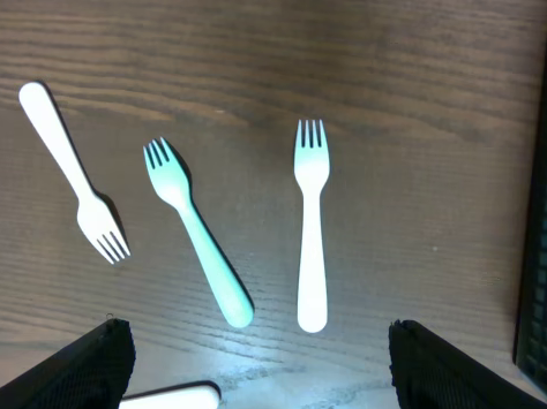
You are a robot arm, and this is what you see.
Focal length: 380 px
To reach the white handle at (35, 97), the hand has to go left.
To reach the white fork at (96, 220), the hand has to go left.
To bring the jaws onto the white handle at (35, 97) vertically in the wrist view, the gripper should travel 0.021 metres up.
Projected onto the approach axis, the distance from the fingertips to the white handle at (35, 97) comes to 0.235 metres.
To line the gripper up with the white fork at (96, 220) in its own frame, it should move 0.124 metres left and 0.064 metres down.
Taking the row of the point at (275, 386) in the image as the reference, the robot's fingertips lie above it.
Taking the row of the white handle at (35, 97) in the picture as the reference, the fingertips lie below it.
